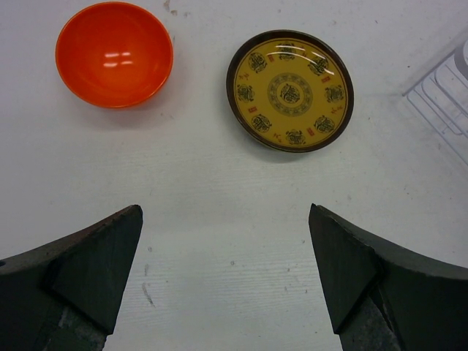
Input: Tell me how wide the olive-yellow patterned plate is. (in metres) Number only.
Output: 0.150
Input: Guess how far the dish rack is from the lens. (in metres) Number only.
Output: 0.376
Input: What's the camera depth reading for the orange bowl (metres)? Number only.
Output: 0.307
